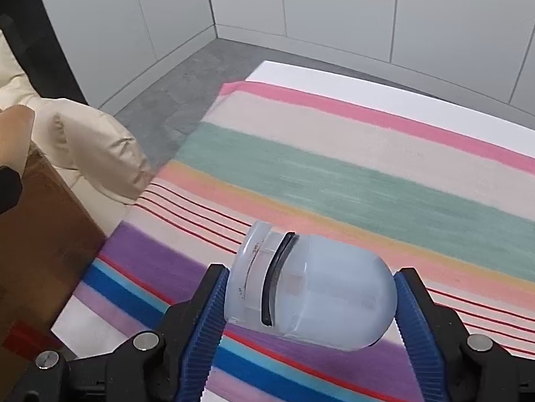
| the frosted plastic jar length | 5.6 centimeters |
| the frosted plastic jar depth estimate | 10.5 centimeters |
